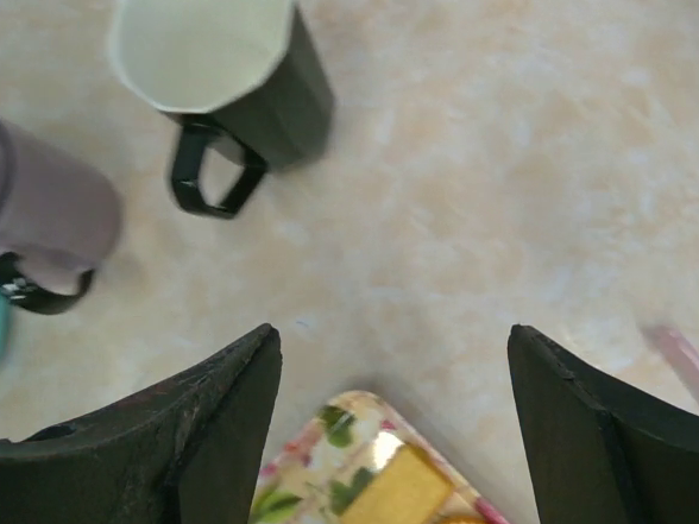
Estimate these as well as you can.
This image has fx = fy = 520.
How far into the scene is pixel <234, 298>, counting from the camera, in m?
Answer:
About 0.322 metres.
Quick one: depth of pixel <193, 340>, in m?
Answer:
Estimated at 0.323 metres.
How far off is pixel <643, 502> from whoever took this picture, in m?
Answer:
About 0.064 metres from the camera.
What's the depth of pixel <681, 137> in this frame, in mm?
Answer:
Its depth is about 275 millimetres.
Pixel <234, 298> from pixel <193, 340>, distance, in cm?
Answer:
Close to 3.5 centimetres.
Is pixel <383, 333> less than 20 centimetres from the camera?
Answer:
no
